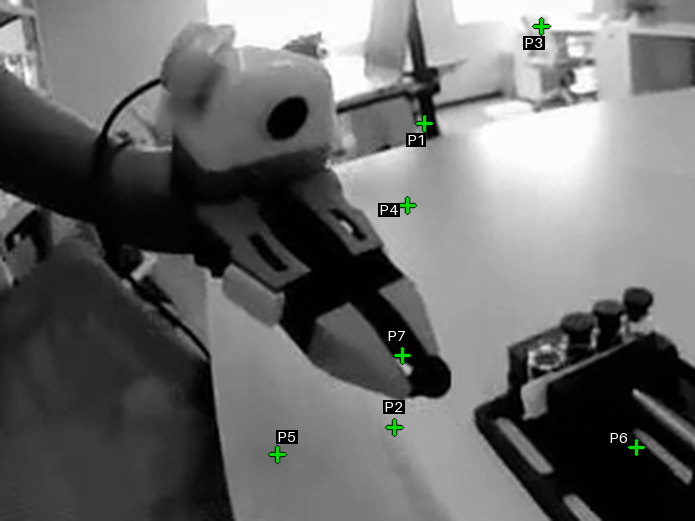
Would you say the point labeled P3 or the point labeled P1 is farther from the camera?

the point labeled P3

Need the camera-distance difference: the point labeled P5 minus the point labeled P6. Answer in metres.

0.088 meters

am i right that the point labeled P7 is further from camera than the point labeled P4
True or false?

false

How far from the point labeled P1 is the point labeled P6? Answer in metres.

0.980 meters

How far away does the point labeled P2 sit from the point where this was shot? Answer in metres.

0.321 meters

